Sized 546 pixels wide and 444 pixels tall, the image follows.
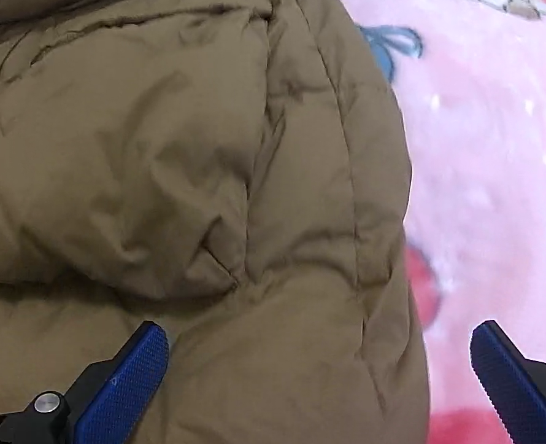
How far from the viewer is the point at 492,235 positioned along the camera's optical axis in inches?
8.08

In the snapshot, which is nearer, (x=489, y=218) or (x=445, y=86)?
(x=489, y=218)

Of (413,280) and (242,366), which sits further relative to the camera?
(413,280)

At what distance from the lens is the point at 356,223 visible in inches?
5.69

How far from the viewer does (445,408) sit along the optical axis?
0.523ft

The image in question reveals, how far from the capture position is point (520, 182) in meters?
0.224

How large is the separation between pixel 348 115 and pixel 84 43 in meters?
0.157

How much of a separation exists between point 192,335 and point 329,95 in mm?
117

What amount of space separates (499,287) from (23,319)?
0.824ft

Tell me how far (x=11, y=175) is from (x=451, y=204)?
0.241 meters

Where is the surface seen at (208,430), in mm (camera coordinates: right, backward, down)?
(-22, -105, 64)

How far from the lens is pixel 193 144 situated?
0.431ft

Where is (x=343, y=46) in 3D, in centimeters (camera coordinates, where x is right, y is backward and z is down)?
(3.4, -18.0, -9.1)

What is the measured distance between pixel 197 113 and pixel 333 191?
60mm

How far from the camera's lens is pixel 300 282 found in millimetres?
137

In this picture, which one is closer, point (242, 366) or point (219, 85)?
point (242, 366)

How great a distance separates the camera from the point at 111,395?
7.8cm

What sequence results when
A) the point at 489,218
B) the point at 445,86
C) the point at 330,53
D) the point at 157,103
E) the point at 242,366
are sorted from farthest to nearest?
1. the point at 445,86
2. the point at 489,218
3. the point at 330,53
4. the point at 157,103
5. the point at 242,366

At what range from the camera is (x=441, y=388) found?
16.5 cm

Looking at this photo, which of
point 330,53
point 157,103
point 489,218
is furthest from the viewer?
point 489,218

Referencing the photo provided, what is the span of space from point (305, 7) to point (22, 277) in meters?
0.213

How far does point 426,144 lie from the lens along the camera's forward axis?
0.787 ft

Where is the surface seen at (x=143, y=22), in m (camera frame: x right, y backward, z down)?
(-0.085, -0.208, -0.124)
